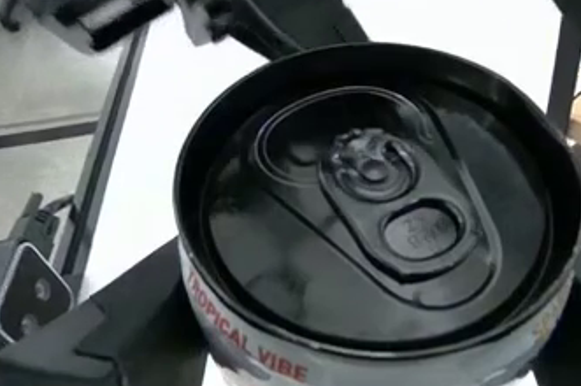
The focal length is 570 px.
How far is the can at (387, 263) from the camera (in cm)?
7.2
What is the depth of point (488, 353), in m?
0.07
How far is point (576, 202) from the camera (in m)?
0.07
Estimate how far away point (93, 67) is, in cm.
183.4
